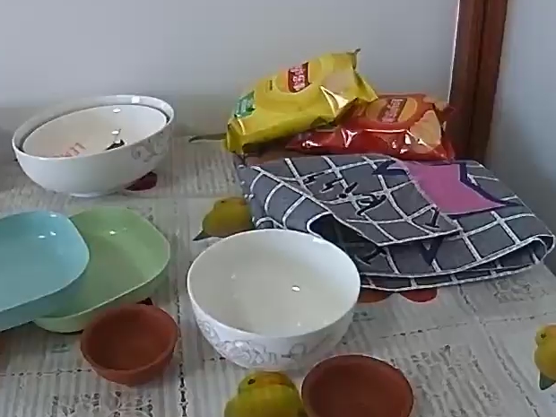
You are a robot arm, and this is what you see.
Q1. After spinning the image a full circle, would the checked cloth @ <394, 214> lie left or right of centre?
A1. right

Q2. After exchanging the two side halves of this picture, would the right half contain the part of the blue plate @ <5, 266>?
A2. yes

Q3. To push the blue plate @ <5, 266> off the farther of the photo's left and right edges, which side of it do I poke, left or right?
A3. left

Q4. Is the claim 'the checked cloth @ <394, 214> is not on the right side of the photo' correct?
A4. no

